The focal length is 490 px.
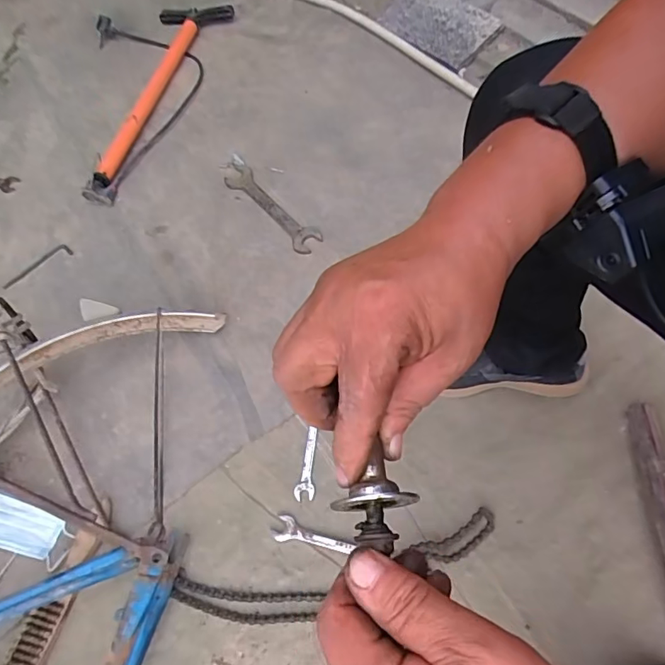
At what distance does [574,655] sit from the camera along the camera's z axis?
582 millimetres

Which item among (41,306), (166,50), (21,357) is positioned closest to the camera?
(21,357)

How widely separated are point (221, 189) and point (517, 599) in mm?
888

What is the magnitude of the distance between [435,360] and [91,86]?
1.419 m

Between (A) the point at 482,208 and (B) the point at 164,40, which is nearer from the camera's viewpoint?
(A) the point at 482,208

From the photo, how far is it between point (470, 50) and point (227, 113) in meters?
0.558

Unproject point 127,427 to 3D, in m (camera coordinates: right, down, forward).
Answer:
(-0.322, 0.150, 0.769)

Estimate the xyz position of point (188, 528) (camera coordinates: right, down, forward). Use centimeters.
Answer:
(-20.2, 27.4, 68.7)

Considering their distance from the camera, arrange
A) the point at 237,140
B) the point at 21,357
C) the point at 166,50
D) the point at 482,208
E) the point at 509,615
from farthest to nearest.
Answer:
the point at 166,50, the point at 237,140, the point at 21,357, the point at 509,615, the point at 482,208

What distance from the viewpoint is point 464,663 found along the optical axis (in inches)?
6.84

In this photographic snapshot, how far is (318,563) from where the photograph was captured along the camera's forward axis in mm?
660

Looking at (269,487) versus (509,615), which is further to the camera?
(269,487)

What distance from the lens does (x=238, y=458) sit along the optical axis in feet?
2.420

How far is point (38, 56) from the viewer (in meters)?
1.282

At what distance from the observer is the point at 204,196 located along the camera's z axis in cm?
101.7

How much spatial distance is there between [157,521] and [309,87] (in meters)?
1.043

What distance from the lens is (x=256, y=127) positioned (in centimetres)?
114.3

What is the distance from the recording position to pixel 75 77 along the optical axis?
4.238 feet

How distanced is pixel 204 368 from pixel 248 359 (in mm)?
74

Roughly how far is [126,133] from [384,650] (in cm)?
119.3

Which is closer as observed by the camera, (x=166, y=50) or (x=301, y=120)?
(x=301, y=120)

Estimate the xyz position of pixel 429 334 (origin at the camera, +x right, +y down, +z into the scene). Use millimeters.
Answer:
(43, 1, 220)

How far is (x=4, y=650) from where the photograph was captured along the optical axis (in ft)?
2.092
